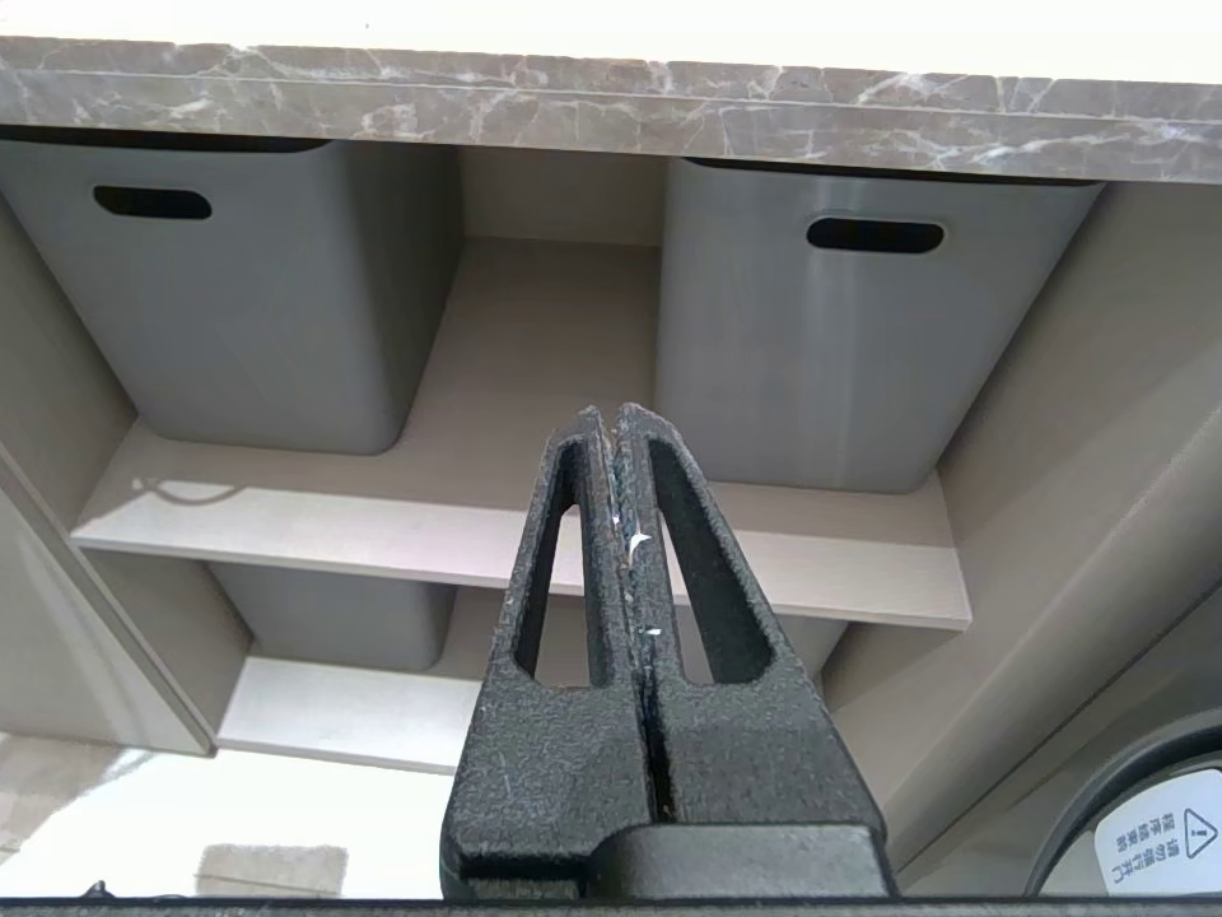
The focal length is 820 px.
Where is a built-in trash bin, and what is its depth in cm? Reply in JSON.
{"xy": [853, 278], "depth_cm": 50.4}
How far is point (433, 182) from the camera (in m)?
0.739
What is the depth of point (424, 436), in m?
0.733
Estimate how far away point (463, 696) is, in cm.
100.6
